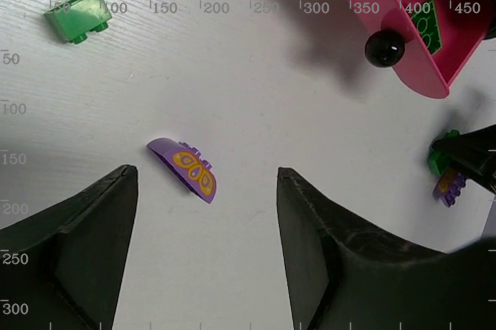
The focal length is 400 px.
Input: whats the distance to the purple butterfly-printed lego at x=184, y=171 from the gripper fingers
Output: 16.0 centimetres
